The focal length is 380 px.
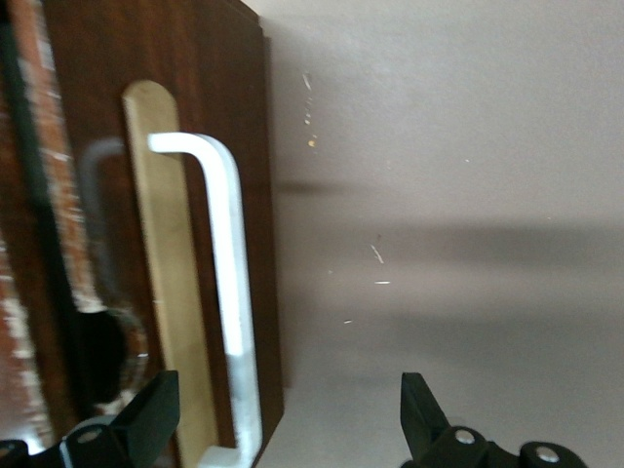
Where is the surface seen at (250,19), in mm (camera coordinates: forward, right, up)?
(255, -44, 149)

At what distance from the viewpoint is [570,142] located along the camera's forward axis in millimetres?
245

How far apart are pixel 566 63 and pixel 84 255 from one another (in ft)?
0.93

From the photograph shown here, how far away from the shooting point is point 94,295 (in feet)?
0.44

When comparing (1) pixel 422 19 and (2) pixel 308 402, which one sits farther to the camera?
(2) pixel 308 402

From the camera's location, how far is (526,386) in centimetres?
29.2

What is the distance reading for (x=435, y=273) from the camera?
29.0 cm

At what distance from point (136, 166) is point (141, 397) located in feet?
0.29

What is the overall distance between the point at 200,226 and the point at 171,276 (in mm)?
32

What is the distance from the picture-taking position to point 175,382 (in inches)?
5.83

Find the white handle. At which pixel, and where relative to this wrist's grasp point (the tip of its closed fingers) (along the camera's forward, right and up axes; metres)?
[230,292], offset (-0.003, -0.026, 0.039)

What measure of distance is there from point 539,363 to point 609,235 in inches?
4.18

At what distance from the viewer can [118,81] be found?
14.2 centimetres

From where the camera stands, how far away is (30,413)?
12.9cm

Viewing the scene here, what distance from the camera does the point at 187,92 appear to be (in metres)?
0.19

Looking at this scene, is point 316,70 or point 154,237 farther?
point 316,70

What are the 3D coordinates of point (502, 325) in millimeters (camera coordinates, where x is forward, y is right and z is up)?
(286, 143, -66)

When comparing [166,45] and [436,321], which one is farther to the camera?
[436,321]
